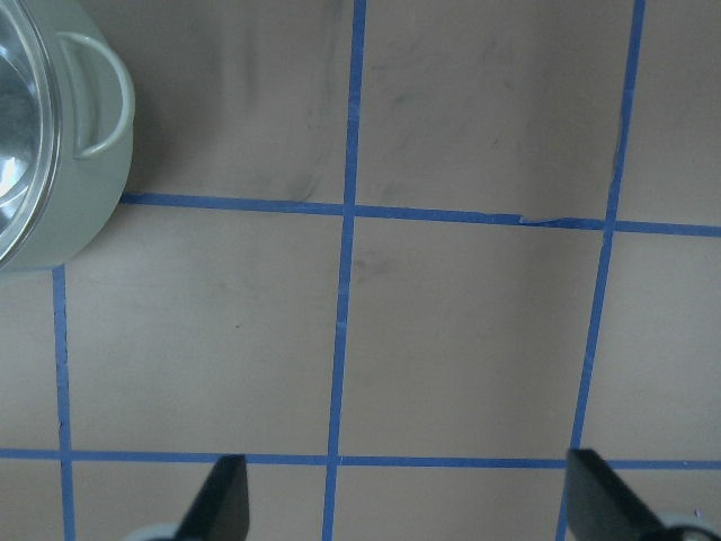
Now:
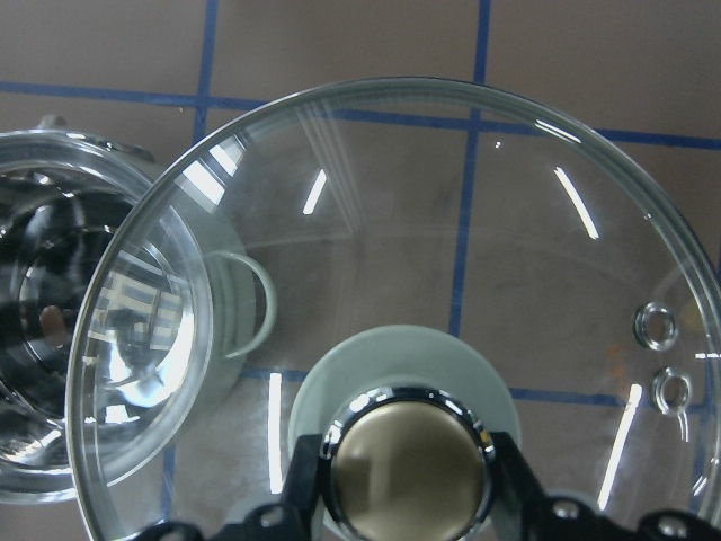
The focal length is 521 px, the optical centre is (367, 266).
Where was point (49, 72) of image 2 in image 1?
out of view
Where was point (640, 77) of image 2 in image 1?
out of view
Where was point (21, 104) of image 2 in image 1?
out of view
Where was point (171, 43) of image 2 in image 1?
out of view
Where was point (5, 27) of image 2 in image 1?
out of view
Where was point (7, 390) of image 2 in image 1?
out of view
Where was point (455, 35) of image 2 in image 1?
out of view
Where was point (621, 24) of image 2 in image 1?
out of view
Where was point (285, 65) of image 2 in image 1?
out of view
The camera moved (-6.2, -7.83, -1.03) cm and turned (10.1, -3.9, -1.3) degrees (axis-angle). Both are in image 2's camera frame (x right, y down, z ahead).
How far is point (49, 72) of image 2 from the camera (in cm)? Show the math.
In image 1: out of view, so can't triangulate
Estimated depth: about 45.5 cm
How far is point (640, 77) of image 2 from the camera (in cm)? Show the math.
In image 1: out of view, so can't triangulate
Estimated depth: about 45.8 cm
